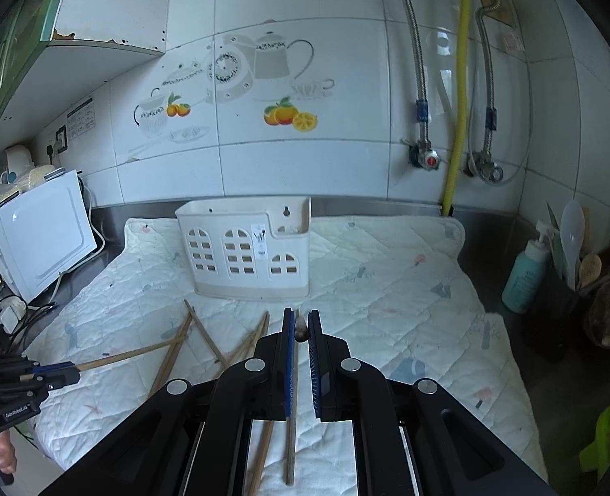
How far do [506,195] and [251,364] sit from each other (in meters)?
0.57

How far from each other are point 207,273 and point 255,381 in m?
0.33

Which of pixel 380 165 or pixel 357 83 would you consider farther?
pixel 380 165

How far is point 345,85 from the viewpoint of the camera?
1.222 ft

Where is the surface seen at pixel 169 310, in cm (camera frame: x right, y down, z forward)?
(-21.4, 9.8, 34.4)

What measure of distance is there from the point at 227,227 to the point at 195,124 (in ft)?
0.94

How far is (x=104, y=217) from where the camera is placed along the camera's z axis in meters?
0.57

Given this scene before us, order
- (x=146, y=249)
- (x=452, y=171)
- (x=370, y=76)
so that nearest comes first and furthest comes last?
(x=370, y=76) → (x=452, y=171) → (x=146, y=249)

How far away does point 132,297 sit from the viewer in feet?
1.20

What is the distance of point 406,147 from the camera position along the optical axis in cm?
40.7

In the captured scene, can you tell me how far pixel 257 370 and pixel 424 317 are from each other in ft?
1.04

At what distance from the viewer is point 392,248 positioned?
18.13 inches

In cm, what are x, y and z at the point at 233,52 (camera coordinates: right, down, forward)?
(-13.4, -38.0, 35.9)

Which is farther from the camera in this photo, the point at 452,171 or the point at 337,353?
the point at 452,171

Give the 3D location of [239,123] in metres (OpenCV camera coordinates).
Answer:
(-0.124, -0.242, 0.429)

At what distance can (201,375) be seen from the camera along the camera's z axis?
24.5 centimetres

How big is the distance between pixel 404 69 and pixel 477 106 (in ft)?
0.49

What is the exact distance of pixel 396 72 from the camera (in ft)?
1.13

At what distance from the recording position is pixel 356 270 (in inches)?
17.39

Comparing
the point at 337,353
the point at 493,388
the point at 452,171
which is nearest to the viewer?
the point at 337,353

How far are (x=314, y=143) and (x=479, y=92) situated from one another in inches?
13.23

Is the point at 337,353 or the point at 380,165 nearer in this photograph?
the point at 337,353

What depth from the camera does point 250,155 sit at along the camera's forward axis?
18.04 inches
